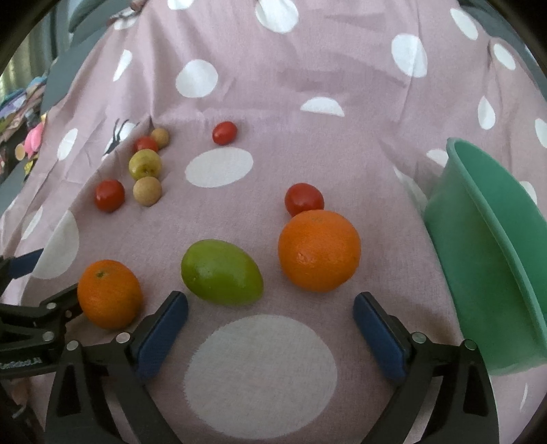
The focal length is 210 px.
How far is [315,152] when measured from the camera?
202 mm

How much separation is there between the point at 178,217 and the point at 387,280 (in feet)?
0.51

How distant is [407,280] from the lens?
99mm

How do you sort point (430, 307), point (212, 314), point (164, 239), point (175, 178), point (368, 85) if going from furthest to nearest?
1. point (368, 85)
2. point (175, 178)
3. point (164, 239)
4. point (212, 314)
5. point (430, 307)

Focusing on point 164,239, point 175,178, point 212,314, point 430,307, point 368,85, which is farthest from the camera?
point 368,85

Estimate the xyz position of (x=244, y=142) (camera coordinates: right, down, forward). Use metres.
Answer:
(-0.032, -0.104, 0.224)

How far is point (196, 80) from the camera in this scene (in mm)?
239

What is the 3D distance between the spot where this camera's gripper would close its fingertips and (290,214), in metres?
0.06

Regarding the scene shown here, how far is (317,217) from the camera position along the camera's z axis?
0.351ft

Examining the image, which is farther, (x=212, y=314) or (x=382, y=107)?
(x=382, y=107)

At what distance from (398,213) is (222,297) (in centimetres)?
12.3

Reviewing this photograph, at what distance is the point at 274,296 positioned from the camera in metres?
0.12

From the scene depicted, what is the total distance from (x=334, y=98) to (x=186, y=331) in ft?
1.07

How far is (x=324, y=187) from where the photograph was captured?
0.17 m

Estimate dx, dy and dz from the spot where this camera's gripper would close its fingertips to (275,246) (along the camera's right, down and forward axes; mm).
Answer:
(1, -28, 12)

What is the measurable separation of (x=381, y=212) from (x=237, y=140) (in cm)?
17.7

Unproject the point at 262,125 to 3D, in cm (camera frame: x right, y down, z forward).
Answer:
(-1.2, -12.7, 22.4)

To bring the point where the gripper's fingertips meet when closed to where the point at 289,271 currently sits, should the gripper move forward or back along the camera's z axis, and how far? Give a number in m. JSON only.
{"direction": "back", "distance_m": 0.024}

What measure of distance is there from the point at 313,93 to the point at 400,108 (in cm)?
13.5

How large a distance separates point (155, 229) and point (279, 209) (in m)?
0.10

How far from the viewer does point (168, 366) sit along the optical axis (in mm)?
85

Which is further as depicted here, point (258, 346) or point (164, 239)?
point (164, 239)

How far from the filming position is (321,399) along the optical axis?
0.235 ft

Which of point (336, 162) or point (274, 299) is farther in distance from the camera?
point (336, 162)

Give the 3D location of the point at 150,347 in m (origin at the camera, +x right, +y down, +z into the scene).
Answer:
(-0.048, 0.045, 0.065)

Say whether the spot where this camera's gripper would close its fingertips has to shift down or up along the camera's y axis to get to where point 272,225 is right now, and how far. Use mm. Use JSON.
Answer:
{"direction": "up", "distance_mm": 42}

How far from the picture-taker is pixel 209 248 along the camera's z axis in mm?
103
